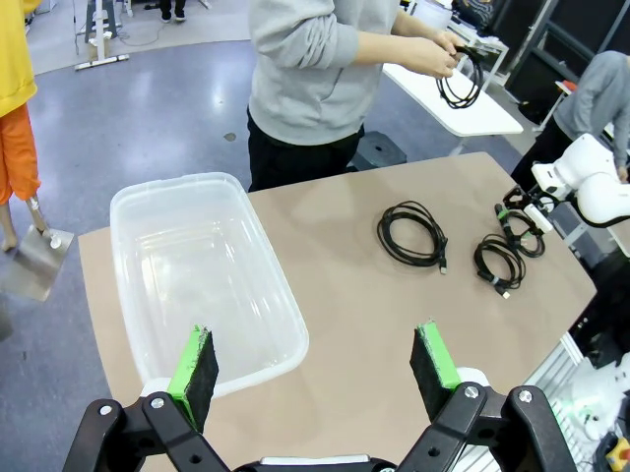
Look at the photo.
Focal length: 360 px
how far away is the point at (56, 211) from the camera in this shot
Roughly is fine. Spell it out. Answer: One hundred forty-seven centimetres
how far away is the point at (98, 278) from the camera in this shot
Roughly is fine. Spell it out. Answer: Fifty-one centimetres
how far away is the point at (215, 124) from the camera in this shot
Roughly is fine. Spell it out. Answer: Two hundred seventeen centimetres
how far away is the point at (246, 30) from the camera in this shot
Roughly is fine. Spell it out. Answer: Three hundred sixteen centimetres
how far away is the point at (530, 105) from the camera in this shot
Roughly is fine. Spell it out. Answer: Three hundred forty-six centimetres
